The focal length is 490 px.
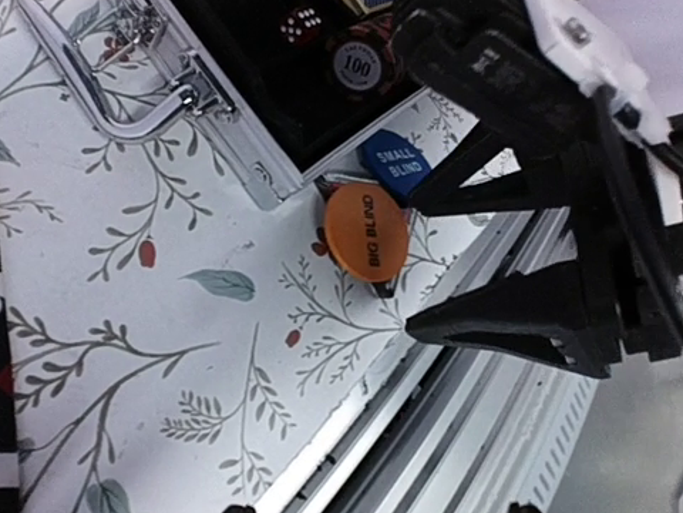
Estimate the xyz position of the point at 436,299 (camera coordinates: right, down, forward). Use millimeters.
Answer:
(52, 24, 261)

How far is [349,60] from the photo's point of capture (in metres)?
0.231

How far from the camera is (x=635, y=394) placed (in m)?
0.402

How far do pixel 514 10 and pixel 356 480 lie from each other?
0.689 feet

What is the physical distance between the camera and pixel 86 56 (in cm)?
17.2

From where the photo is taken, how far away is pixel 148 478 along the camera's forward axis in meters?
0.151

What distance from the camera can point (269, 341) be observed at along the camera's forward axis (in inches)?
7.70

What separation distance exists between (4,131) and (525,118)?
174mm

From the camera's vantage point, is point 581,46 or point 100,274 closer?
point 581,46

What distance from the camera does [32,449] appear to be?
0.130 metres

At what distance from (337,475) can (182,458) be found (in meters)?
0.086

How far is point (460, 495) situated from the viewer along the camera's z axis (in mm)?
236

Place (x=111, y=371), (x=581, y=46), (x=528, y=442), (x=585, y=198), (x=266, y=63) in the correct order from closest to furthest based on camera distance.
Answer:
(x=581, y=46)
(x=585, y=198)
(x=111, y=371)
(x=266, y=63)
(x=528, y=442)

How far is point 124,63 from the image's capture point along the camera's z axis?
7.21 inches

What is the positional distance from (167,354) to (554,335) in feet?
0.436

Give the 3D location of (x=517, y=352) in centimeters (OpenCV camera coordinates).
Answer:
(6.6, 3.6, 17.2)

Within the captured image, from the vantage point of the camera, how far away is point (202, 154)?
19.7 cm

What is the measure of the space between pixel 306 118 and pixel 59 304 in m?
0.139

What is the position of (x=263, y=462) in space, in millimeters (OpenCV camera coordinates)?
(-32, 81, 179)

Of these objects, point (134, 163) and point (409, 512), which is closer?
point (134, 163)

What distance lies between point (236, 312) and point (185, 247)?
0.108ft

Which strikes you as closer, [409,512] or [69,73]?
[69,73]

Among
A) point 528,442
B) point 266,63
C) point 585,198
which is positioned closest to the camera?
point 585,198
